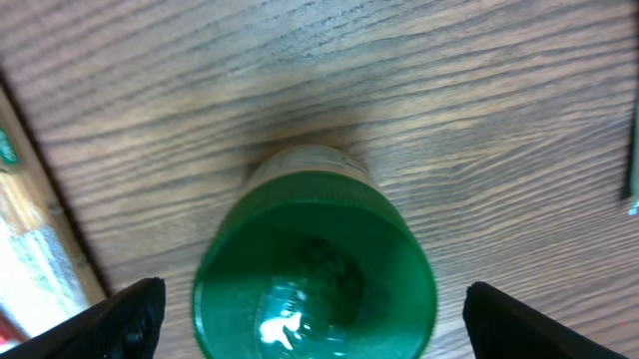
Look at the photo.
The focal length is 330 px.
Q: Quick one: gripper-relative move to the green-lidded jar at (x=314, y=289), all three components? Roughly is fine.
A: Shift 0 mm left, 14 mm up and 12 mm back.
